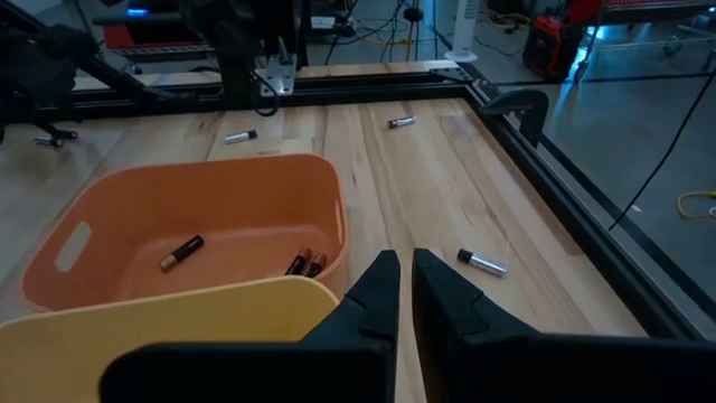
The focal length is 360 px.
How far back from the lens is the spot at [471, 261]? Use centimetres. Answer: 32 cm
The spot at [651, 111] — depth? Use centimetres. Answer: 241 cm
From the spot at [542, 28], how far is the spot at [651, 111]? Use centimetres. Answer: 96 cm
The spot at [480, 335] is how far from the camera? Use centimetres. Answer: 6 cm
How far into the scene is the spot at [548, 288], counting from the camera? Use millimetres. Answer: 308 mm
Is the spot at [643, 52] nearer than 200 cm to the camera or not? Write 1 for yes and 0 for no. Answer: 0
